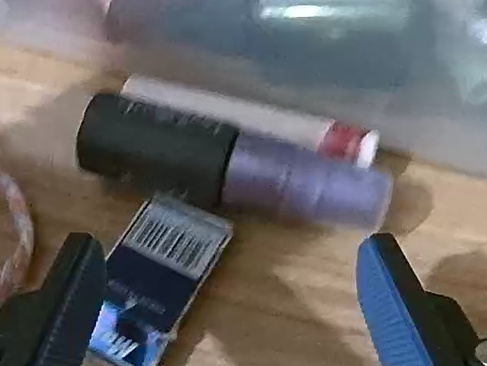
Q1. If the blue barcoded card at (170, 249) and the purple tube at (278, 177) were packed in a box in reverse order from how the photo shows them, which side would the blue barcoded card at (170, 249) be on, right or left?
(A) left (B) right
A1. B

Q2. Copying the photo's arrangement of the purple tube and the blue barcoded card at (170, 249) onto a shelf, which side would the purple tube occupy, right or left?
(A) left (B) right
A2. B

